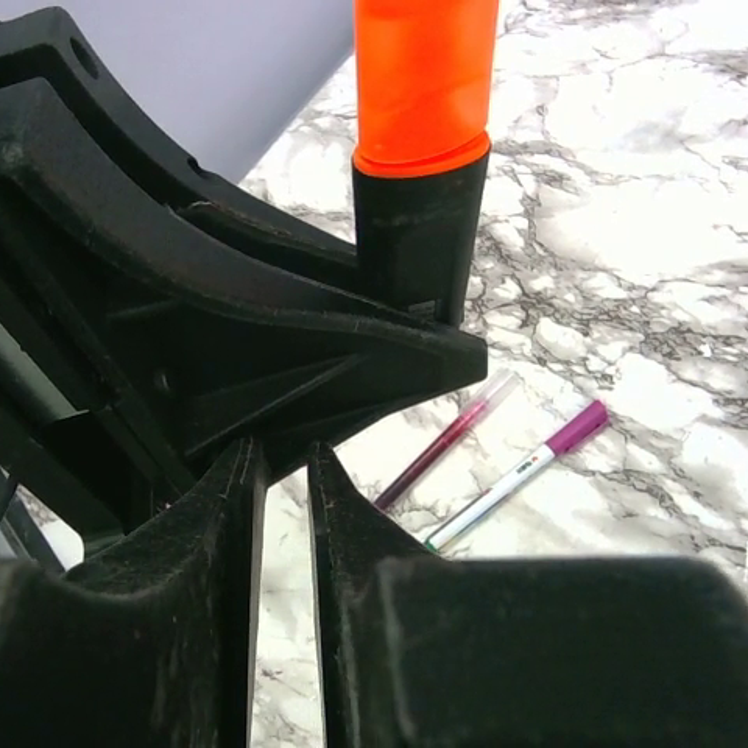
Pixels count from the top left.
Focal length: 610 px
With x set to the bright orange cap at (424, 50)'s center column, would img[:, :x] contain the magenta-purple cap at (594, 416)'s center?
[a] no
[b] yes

a

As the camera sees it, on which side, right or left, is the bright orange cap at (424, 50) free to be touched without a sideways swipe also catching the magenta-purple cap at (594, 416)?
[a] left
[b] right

a

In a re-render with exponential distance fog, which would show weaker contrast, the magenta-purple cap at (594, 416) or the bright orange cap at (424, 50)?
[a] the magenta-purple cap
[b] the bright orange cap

a

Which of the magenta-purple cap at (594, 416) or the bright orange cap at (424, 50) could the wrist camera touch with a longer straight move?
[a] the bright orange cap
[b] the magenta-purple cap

b

